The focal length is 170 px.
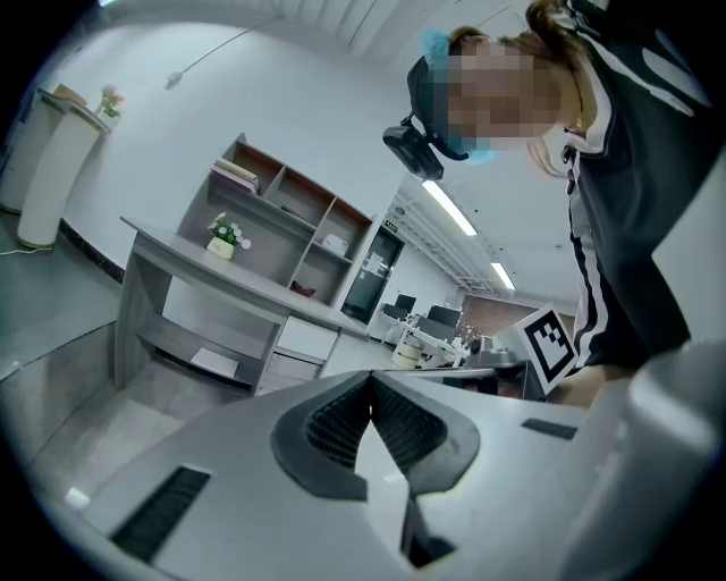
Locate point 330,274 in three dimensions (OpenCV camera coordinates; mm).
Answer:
(-240, -91, 1038)

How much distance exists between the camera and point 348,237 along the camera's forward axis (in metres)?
1.06

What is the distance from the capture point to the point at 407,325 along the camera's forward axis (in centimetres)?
339.9

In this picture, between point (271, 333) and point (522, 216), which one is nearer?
point (271, 333)

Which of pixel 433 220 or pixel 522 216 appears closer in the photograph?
pixel 522 216

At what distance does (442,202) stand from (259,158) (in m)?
2.26

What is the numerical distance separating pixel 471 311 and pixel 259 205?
243.08 inches

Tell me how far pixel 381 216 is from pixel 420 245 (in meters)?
3.57

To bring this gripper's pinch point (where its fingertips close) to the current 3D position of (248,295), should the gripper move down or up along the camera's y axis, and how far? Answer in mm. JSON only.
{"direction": "up", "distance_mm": 31}

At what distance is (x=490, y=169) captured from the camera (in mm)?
1687

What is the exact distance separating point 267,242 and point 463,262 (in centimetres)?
453.8

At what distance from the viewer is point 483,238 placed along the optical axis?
3.11 metres

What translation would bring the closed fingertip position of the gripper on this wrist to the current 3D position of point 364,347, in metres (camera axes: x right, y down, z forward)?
(-0.114, 1.259, 3.560)

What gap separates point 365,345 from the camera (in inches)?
151.47

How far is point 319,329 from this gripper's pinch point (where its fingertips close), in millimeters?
553

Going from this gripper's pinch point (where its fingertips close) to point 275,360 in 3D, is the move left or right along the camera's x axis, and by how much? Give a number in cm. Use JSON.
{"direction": "left", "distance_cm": 36.5}

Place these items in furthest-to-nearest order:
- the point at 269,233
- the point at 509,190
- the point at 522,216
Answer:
the point at 522,216, the point at 509,190, the point at 269,233

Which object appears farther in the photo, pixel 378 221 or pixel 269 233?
pixel 378 221

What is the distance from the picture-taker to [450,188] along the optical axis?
2388 millimetres

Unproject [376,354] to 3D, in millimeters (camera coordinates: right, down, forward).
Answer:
(139, 1402, 3492)

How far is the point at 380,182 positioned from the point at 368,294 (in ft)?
11.63

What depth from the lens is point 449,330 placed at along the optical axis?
8.443 feet

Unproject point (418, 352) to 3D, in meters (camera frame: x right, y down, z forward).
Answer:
(0.979, 1.288, 3.270)

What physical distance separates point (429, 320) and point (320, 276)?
8.312 ft

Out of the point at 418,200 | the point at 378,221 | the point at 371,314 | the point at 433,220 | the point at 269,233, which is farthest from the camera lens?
the point at 371,314

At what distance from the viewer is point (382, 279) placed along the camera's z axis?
4.67 m

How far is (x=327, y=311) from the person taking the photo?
74.5cm
